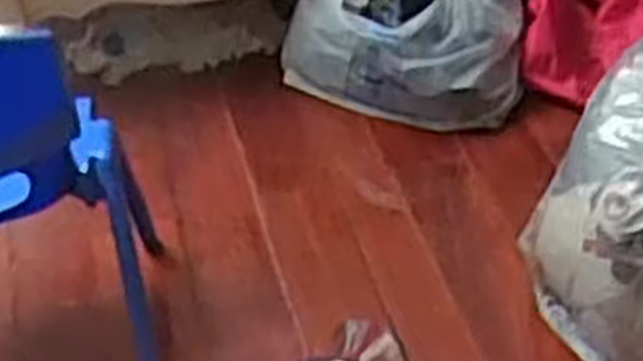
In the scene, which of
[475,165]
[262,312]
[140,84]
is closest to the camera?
[262,312]

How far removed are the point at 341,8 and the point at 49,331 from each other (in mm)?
691

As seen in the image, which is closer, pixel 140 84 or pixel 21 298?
pixel 21 298

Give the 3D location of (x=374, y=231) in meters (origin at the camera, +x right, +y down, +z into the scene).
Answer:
(0.079, 0.077, 1.821)

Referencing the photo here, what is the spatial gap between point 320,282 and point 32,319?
0.42 m

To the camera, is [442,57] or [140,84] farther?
[140,84]

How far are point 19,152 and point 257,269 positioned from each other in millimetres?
511

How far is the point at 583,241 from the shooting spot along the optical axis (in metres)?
1.45

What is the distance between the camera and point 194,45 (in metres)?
2.27

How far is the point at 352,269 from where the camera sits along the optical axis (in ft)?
5.74

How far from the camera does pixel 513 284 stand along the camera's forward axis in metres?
1.70

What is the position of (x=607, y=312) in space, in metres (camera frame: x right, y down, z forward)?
(0.341, 0.158, 1.443)

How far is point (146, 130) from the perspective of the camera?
2036 millimetres

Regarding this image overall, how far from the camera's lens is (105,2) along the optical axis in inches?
83.49

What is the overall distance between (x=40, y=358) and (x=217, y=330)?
0.27m

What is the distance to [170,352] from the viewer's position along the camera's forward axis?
168.0cm

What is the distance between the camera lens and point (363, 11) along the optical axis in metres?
2.00

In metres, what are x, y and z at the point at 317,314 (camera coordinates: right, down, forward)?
(-0.006, 0.188, 1.704)

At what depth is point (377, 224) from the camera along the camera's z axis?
1.84m

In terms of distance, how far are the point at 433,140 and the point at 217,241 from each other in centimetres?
39.6

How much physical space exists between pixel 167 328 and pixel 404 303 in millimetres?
335

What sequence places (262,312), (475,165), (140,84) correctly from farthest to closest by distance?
(140,84) → (475,165) → (262,312)

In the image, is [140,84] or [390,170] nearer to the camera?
[390,170]
